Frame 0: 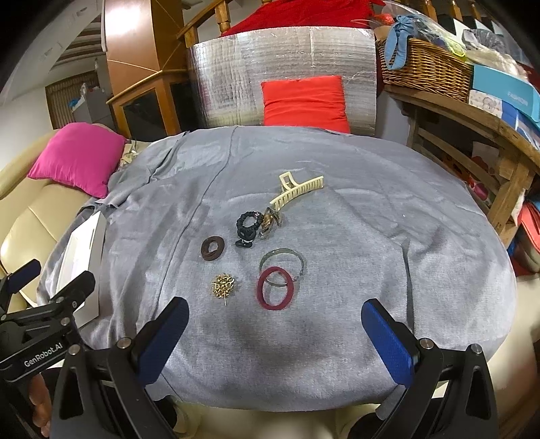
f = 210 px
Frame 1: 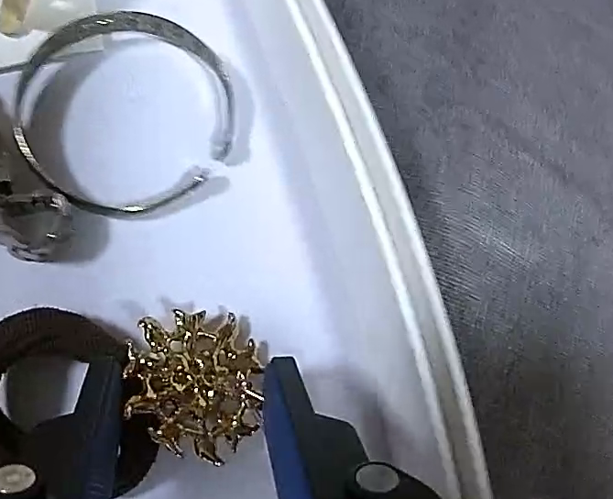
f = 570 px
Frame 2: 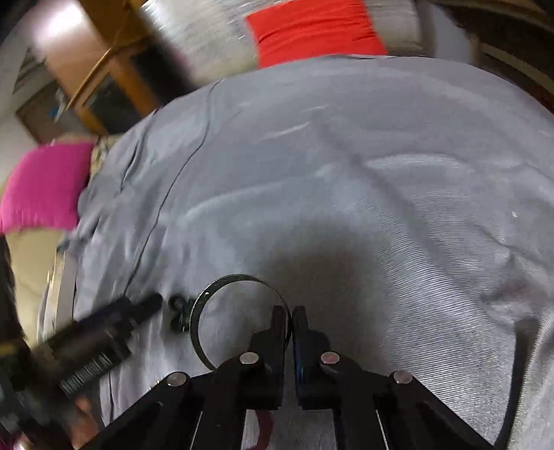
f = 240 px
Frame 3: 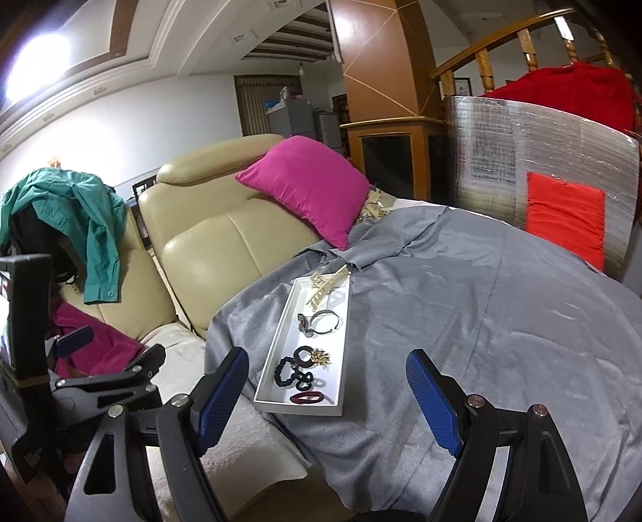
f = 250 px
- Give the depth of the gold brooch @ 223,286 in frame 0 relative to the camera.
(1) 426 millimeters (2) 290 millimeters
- 2
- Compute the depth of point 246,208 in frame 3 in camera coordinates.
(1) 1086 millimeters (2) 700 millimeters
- 2
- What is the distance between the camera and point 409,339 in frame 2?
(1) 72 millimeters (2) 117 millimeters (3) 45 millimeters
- 2
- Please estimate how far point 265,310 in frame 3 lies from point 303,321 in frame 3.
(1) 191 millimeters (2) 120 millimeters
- 2
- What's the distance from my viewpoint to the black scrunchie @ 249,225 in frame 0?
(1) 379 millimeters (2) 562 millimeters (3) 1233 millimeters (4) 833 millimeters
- 1
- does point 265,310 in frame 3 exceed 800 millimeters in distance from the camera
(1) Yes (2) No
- 2
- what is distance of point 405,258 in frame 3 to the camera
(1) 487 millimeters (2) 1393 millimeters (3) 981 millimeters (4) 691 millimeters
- 4
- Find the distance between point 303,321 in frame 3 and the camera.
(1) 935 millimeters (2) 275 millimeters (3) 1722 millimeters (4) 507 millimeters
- 4
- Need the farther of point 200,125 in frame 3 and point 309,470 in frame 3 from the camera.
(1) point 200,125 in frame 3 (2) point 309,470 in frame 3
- 1
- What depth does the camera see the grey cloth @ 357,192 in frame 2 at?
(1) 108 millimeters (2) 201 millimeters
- 2
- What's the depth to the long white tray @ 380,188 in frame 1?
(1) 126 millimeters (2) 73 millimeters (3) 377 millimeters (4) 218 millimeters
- 1
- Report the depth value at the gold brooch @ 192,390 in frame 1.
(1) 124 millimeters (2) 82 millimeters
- 1
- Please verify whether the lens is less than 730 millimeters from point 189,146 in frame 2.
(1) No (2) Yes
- 2
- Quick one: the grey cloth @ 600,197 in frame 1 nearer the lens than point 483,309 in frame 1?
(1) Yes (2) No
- 2
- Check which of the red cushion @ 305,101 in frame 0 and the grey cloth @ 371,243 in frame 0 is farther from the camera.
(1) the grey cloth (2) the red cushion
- 2
